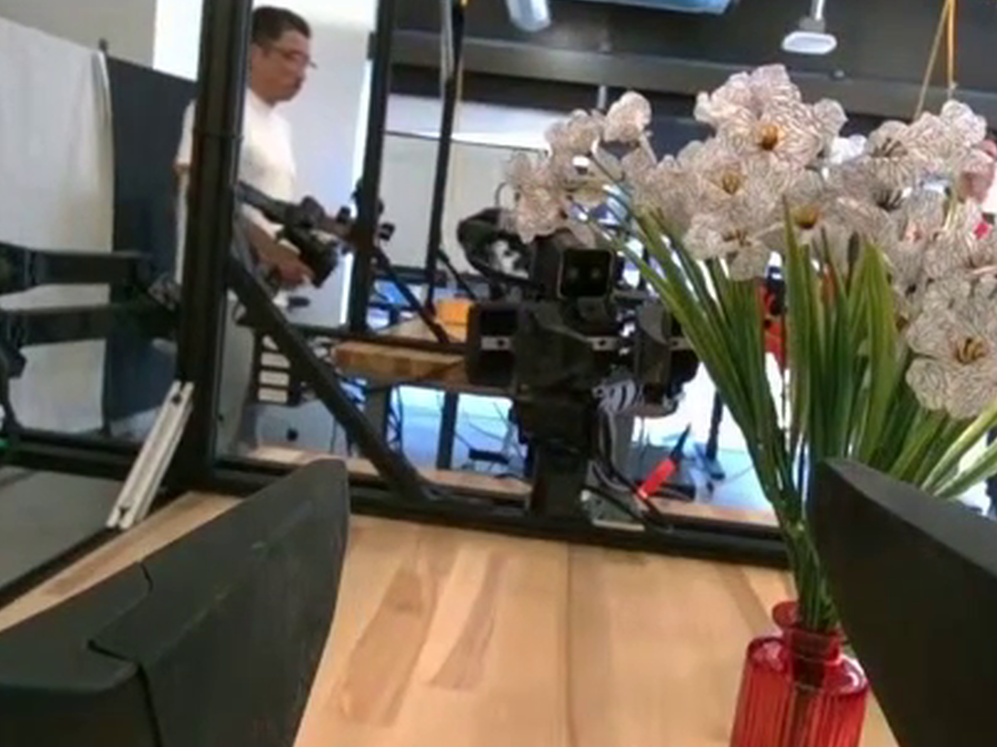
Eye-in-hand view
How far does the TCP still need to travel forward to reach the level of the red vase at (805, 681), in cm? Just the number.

15.4

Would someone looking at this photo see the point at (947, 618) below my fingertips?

yes

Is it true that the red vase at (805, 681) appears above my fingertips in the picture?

no

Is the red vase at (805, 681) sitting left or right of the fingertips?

right

